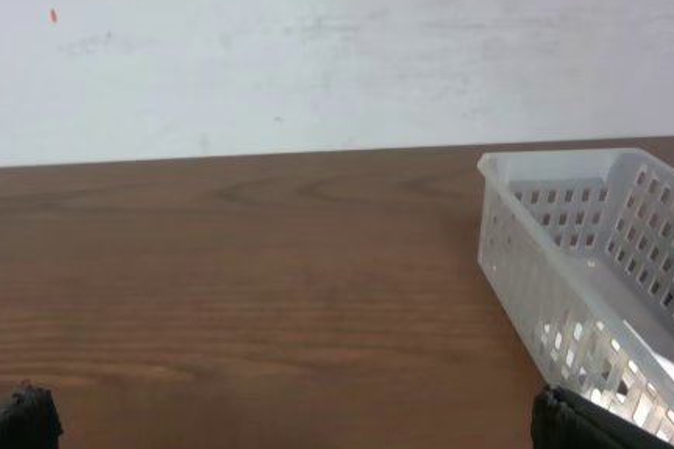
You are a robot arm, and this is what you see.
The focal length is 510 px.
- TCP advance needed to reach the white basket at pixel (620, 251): 27.6 cm
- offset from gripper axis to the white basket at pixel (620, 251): Right by 25.8 cm; down by 11.0 cm
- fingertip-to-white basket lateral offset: Right by 25.8 cm
